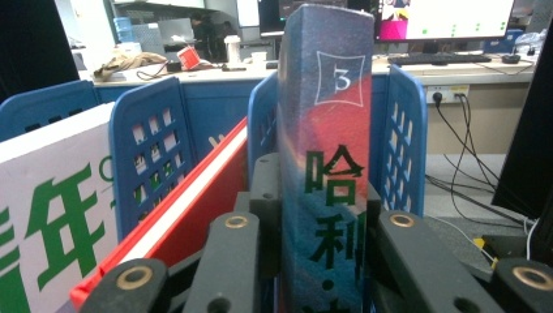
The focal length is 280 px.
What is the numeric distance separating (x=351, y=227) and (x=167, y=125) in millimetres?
181

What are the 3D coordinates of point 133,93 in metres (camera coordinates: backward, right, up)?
(-0.176, -0.089, 0.041)

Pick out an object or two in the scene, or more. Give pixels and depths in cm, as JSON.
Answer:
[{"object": "white book cover", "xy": [47, 215], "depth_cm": 12.8}]

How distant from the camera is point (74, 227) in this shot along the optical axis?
0.141 meters

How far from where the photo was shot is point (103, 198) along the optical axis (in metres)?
0.157

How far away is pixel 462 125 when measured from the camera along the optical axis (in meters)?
1.281

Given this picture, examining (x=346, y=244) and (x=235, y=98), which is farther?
(x=235, y=98)

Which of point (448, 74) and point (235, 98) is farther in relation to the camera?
point (448, 74)

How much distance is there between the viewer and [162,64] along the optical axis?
5.598ft

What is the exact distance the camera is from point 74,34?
133.09 inches

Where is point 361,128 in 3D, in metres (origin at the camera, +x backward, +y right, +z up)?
(-0.069, 0.021, 0.007)

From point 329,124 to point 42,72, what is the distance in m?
1.381

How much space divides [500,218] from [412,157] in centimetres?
166.7

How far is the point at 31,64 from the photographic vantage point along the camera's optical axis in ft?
3.412

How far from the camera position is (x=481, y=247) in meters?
1.242

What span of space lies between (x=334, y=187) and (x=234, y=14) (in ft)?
15.736

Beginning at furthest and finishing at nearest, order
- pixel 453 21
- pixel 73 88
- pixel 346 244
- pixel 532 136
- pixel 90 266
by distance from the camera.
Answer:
pixel 453 21
pixel 532 136
pixel 73 88
pixel 90 266
pixel 346 244

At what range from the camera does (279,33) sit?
63.93 inches
